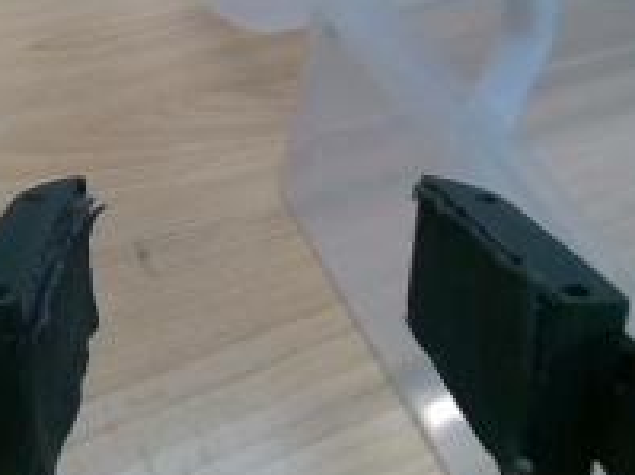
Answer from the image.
The real-world distance between the surface at (215, 352) and the surface at (470, 132) is approximately 11 centimetres.
Of the surface at (339, 71) and the surface at (103, 87), the shallower in depth is the surface at (339, 71).
The distance of the surface at (119, 237) from the surface at (103, 87) is about 8 centimetres.
In camera coordinates, the surface at (256, 234) has a depth of 25 centimetres.
When the surface at (470, 132) and the surface at (119, 237) are compared by camera distance, the farther is the surface at (119, 237).
As the crow flies, the surface at (339, 71) to the surface at (256, 234) is 7 centimetres.
